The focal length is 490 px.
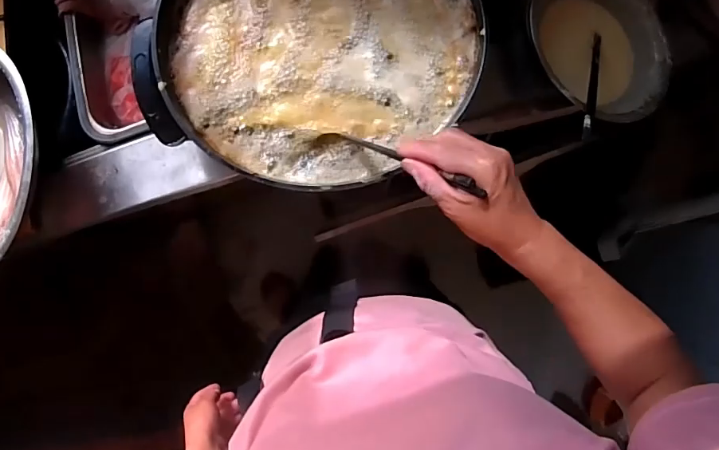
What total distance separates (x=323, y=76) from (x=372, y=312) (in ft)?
0.877

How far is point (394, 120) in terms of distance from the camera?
0.547 metres

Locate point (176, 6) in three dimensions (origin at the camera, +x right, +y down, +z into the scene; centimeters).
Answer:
(-22.3, -27.2, 53.3)

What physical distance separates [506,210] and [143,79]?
16.75 inches

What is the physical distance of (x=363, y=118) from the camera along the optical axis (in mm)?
546

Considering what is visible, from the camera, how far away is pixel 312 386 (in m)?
0.374

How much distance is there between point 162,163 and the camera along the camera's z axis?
2.056ft

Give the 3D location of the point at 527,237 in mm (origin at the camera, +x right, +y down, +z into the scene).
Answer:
(139, 11, 390)

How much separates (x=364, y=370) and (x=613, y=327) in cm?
21.2

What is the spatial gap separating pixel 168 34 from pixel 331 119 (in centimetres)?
22.9

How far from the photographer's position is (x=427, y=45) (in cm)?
54.5

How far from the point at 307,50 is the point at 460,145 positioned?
24.5 cm

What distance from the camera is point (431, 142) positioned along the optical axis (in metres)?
0.400

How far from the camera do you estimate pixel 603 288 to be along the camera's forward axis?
381 mm

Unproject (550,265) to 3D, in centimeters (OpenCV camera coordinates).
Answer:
(16.0, 3.4, 38.8)

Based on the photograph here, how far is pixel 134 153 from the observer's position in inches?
24.73

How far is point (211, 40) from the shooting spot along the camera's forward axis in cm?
53.6
